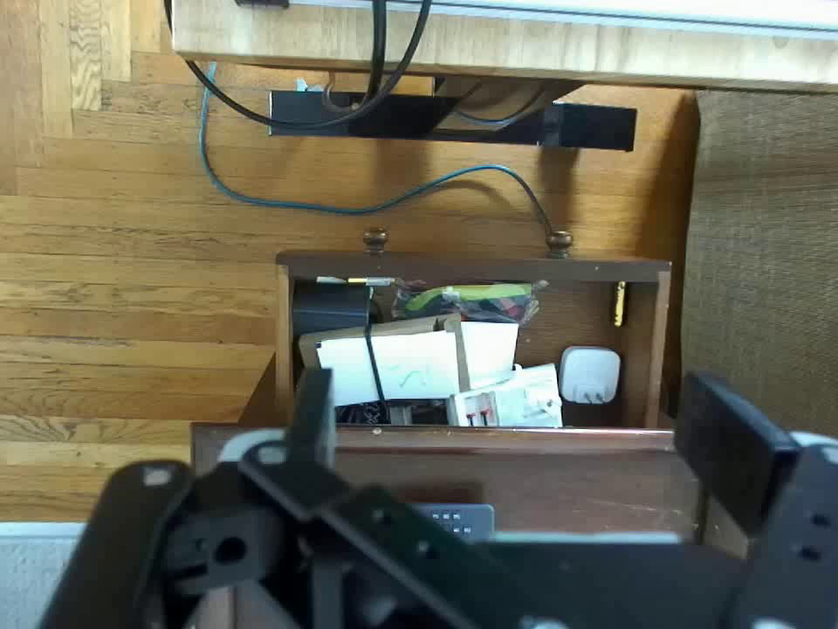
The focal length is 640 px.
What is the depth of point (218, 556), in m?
0.114
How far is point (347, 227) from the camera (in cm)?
121.5
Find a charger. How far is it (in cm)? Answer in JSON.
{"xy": [589, 375], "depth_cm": 67.6}
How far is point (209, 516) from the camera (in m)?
0.110
